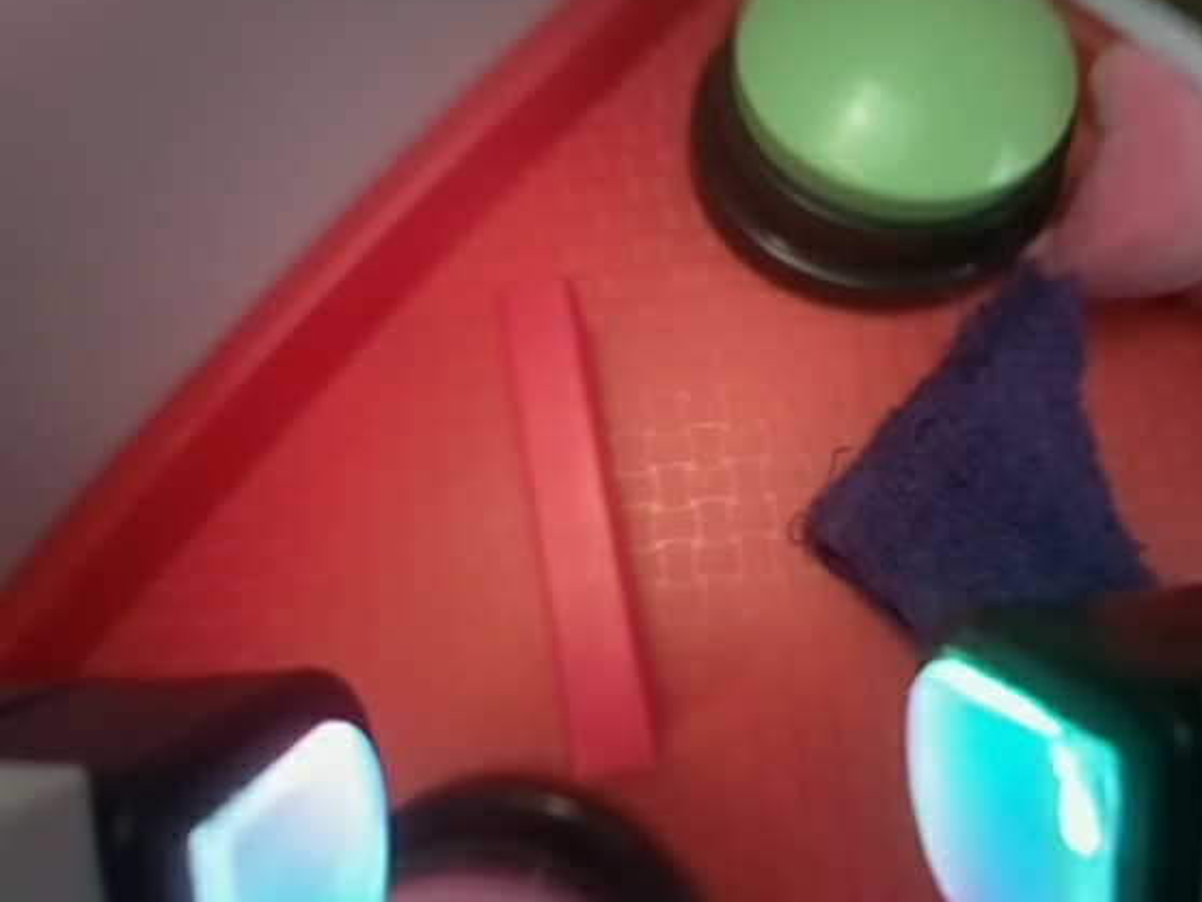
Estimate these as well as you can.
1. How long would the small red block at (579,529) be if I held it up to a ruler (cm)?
Somewhere around 9.1cm.
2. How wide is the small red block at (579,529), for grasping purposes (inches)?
I'd estimate 0.6in.
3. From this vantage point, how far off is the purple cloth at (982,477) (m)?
Roughly 0.139m.
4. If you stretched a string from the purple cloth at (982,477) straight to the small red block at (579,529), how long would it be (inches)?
3.1in or so.
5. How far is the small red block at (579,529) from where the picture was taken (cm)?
Looks like 13.0cm.
